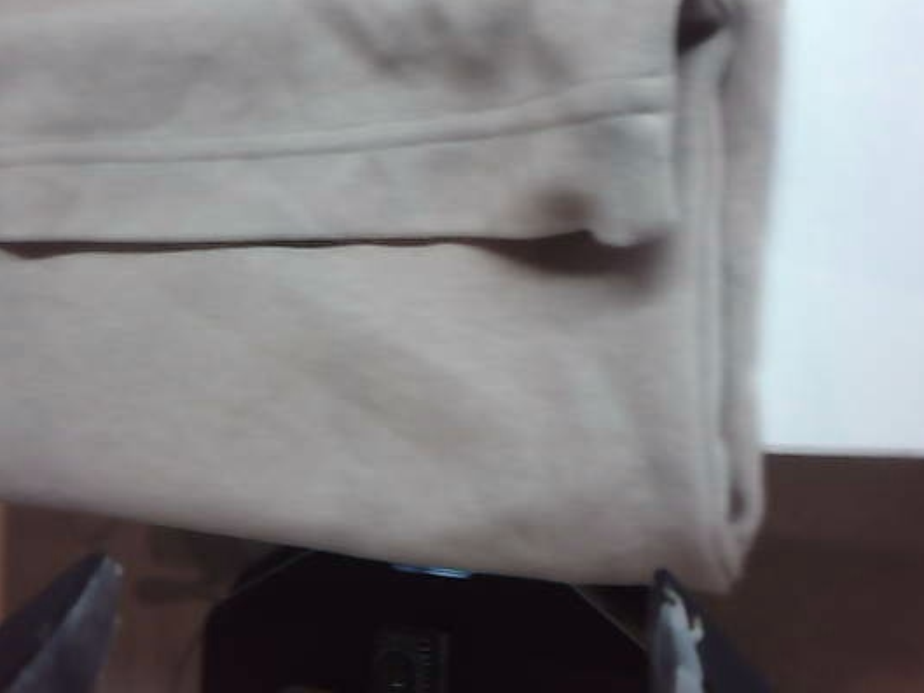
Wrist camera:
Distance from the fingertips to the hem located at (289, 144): 114 millimeters.
